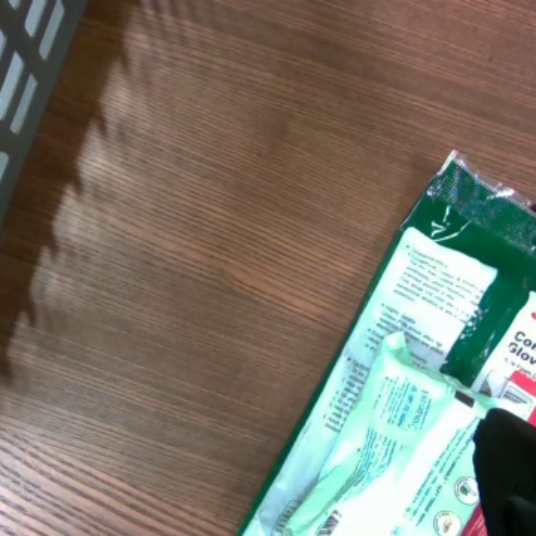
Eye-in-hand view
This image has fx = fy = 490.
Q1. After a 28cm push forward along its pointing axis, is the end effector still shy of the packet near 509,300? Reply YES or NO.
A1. NO

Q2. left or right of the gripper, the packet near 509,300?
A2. right

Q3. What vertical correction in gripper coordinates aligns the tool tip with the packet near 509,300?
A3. down by 5.3cm

